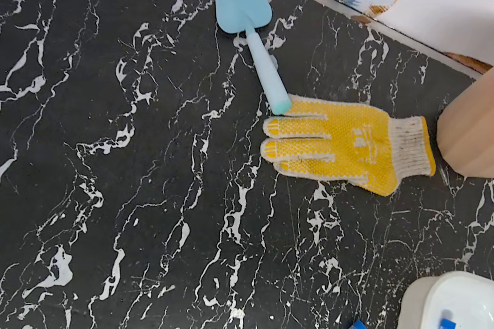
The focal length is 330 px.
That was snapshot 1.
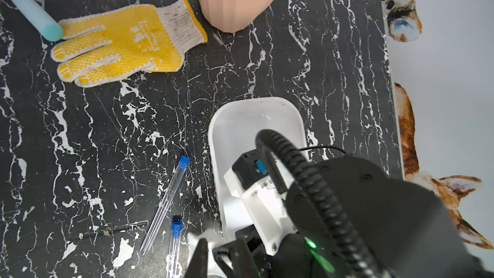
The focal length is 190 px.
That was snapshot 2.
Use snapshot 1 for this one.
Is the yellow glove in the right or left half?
right
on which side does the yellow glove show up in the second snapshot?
left
